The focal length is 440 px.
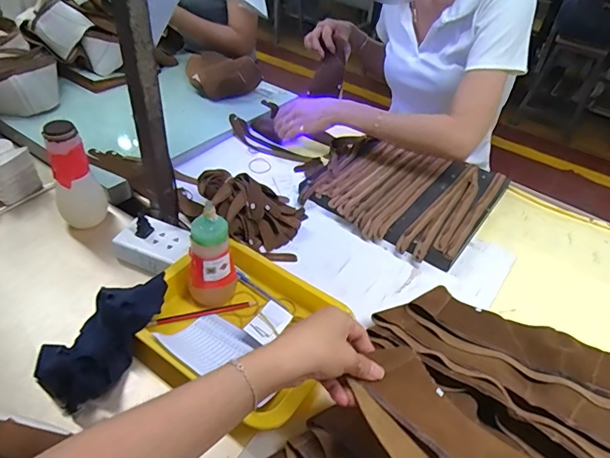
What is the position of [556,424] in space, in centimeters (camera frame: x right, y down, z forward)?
(27.3, 21.2, 47.4)

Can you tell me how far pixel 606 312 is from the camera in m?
0.644

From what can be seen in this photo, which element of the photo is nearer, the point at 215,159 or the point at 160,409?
the point at 160,409

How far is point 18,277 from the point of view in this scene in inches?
24.59

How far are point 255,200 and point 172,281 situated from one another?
173mm

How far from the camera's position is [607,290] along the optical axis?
677 millimetres

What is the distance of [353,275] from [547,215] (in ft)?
1.374

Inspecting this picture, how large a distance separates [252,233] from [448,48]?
50.0 cm

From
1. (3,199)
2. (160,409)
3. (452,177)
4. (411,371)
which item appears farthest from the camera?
(452,177)

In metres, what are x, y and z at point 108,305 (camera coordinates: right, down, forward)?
(-0.243, 0.095, 0.541)

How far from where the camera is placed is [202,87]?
3.236 feet

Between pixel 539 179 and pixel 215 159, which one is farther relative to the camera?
pixel 539 179

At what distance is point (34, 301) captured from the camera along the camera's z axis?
0.590 metres

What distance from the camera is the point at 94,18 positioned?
1014mm

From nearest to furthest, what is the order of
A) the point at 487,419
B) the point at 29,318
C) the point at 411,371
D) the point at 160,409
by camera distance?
the point at 160,409, the point at 411,371, the point at 487,419, the point at 29,318

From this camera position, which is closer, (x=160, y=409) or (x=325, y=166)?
(x=160, y=409)

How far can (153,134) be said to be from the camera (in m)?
0.593

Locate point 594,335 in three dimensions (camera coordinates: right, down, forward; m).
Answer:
(0.401, 0.148, 0.607)

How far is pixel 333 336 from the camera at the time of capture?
38.3 cm

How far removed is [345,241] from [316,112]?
24.8 cm

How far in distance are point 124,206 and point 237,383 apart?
0.530 metres

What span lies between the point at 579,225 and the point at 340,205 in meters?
0.438

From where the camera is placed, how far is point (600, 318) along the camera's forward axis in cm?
63.2
